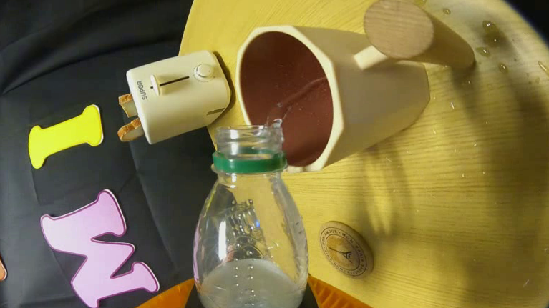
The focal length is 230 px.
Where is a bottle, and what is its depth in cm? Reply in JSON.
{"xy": [250, 235], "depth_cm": 9.2}
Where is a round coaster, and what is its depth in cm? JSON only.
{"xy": [345, 248], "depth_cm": 27.6}
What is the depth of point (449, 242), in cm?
14.0
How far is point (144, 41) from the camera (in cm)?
68.8
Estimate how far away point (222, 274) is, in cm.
9.4
